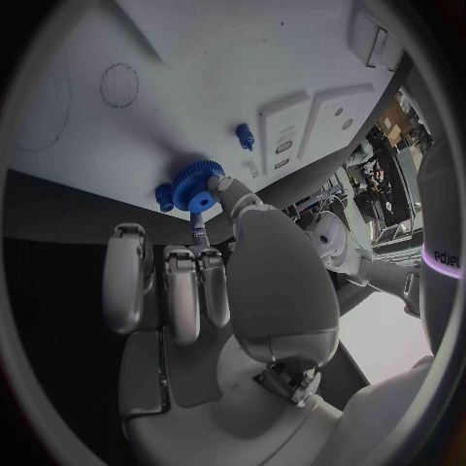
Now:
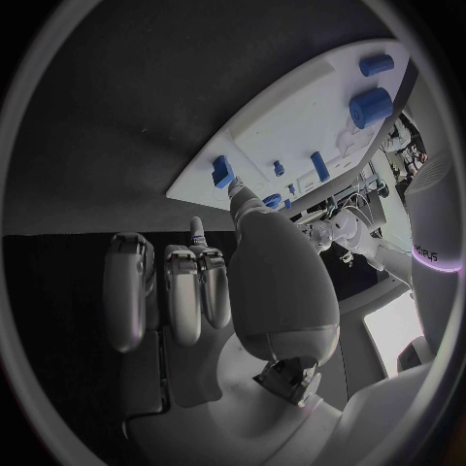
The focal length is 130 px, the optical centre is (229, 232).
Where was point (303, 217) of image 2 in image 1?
hidden
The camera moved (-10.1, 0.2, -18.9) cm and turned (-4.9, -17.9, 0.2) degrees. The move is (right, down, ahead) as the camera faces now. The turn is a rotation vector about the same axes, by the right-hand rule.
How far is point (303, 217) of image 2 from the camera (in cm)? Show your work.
Same point in image 1: hidden, so can't triangulate
Estimated depth ≈ 162.0 cm
